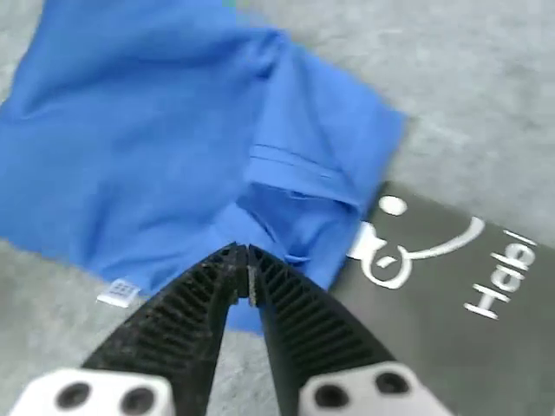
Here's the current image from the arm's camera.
Question: Depth order question: does the blue shirt located at <146, 129> come after the black shirt located at <451, 295> going away from the camera?
Answer: No

Question: Which has the lower depth value, point <401, 135> or point <325, 393>?
Answer: Point <325, 393>

Question: Tell me how far into the scene point <286, 198> sits, measured from the camera. No need to be exact. Write numbers in words.
Answer: Twenty-one centimetres

Question: How far is the blue shirt located at <146, 129> located from the black shirt located at <451, 295>? No need to be exact. Write numbers in words.
Answer: Nineteen centimetres

Question: Estimate the camera's range to point <153, 46>. No need to be exact. Write numbers in words.
Answer: Nineteen centimetres

Question: Taking 30 centimetres as the threshold, is point <257, 396> beyond it from the camera?
Answer: No

Question: Work out how far point <305, 49> is from the camera's viewpoint. No need to be exact. Write numbers in words.
Answer: Twenty-one centimetres

